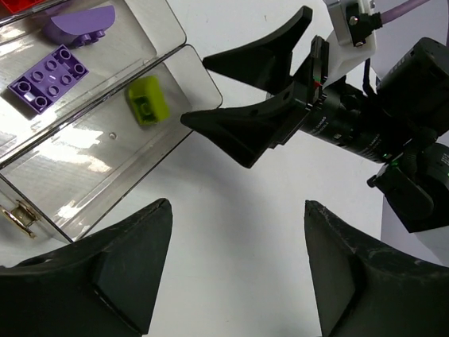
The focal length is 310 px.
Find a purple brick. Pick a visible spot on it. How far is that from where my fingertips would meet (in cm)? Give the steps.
Where the fingertips would meet: at (237, 206), depth ~ 14.9 cm
Purple brick: at (44, 83), depth ~ 27.4 cm
Ahead = object depth - fingertip depth = 27.4 - 14.9 = 12.5 cm
Right of the fingertips ~ -17.5 cm
Down from the fingertips ~ -9.5 cm
Straight-line distance = sqrt(ahead**2 + right**2 + down**2) = sqrt(12.5**2 + (-17.5)**2 + (-9.5)**2) = 23.5 cm
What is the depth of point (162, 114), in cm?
35.8
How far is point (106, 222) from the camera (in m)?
0.328
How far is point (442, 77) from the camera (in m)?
0.236
